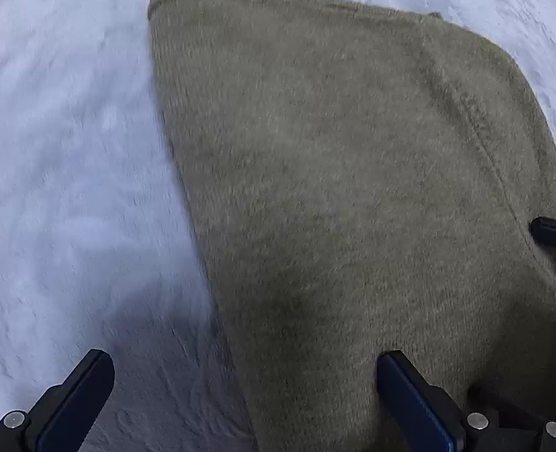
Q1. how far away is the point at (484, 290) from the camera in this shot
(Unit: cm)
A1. 13.1

